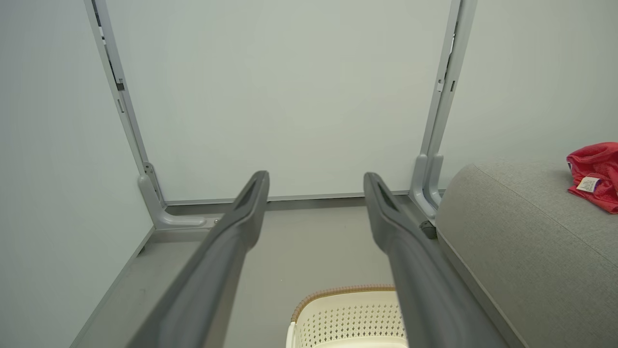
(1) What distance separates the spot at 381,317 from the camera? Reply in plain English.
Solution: Roughly 49.3cm from the viewpoint.
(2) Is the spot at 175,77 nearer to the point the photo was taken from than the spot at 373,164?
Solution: Yes.
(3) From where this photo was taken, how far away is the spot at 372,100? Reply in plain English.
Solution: The depth is 75.8cm.
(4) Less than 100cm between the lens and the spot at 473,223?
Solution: Yes.
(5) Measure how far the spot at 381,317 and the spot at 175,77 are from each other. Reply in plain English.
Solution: They're about 80.6cm apart.
